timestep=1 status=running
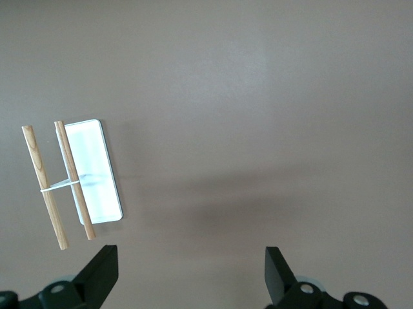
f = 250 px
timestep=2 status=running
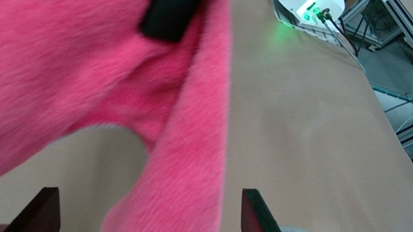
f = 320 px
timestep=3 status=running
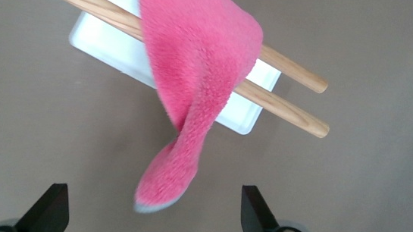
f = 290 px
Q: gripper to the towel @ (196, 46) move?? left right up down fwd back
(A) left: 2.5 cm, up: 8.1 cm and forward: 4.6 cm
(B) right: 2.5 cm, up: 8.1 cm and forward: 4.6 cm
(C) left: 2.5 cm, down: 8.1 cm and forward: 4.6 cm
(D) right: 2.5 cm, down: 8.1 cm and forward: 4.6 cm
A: B
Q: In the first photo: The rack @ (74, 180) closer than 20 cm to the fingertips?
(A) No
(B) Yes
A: A
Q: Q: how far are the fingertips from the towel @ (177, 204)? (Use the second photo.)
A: 1.7 cm
